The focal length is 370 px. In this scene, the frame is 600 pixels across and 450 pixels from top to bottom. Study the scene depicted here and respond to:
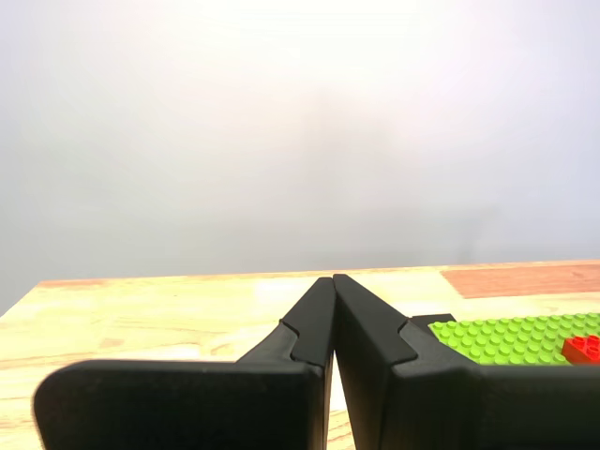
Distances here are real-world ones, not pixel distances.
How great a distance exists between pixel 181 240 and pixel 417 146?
2.347ft

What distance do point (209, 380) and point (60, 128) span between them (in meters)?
1.090

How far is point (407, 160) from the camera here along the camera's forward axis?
1042 mm

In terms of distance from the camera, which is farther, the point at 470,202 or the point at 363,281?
the point at 470,202

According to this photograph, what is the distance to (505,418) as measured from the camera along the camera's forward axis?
0.117ft

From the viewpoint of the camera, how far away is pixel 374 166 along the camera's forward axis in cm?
103.7

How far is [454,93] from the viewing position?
0.993 m

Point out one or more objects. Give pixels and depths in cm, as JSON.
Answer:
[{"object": "baseplate", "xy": [506, 338], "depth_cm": 38.7}]

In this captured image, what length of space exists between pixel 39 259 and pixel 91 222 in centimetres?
18.7

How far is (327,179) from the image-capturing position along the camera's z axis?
1.035 meters

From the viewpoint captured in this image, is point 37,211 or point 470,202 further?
point 470,202

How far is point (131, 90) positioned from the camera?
0.906 meters

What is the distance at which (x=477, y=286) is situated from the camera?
50.0 cm

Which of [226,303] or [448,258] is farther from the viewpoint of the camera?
[448,258]

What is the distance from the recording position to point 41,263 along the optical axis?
102.6cm

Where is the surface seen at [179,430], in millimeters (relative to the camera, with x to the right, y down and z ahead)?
(-12, 21, 36)

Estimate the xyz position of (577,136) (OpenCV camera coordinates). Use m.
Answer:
(0.823, -0.258, 1.071)

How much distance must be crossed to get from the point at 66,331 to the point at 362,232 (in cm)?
83.7
